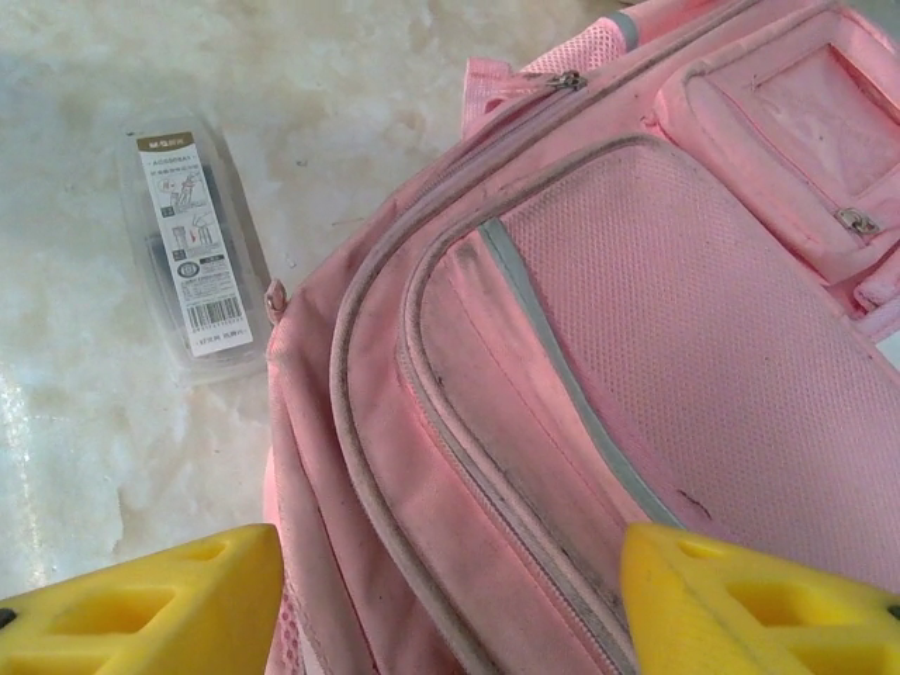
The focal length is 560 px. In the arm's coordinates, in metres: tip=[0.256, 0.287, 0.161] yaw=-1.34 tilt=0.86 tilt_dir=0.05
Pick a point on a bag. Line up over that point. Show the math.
Bag: at (598, 326)
Going straight down, the gripper lands at: (402, 559)
Error right in the image: about 0.062 m
Error up in the image: about 0.072 m
Image right, in the arm's axes = (cos(yaw), sin(yaw)) = (cos(-1.34), sin(-1.34)) = (0.229, -0.973)
Image up, in the arm's axes = (-sin(yaw), cos(yaw)) = (0.973, 0.229)
Move = error right * image right + error up * image up = 0.062 * (0.229, -0.973) + 0.072 * (0.973, 0.229) = (0.084, -0.044) m
Target = tip + move = (0.256, 0.287) + (0.084, -0.044) = (0.340, 0.243) m
Length of the move = sqrt(0.084^2 + (-0.044)^2) = 0.095 m
Lined up to begin with (within 0.02 m)? 0.095 >= 0.02, so no
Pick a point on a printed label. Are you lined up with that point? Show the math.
Printed label: at (217, 326)
Going straight down, the gripper lands at: (402, 559)
Error right in the image: about -0.073 m
Error up in the image: about 0.092 m
Image right, in the arm's axes = (cos(yaw), sin(yaw)) = (cos(-1.34), sin(-1.34)) = (0.229, -0.973)
Image up, in the arm's axes = (-sin(yaw), cos(yaw)) = (0.973, 0.229)
Move = error right * image right + error up * image up = -0.073 * (0.229, -0.973) + 0.092 * (0.973, 0.229) = (0.073, 0.092) m
Target = tip + move = (0.256, 0.287) + (0.073, 0.092) = (0.329, 0.379) m
Length of the move = sqrt(0.073^2 + 0.092^2) = 0.117 m
Lined up (within 0.02 m)? 0.117 >= 0.02, so no
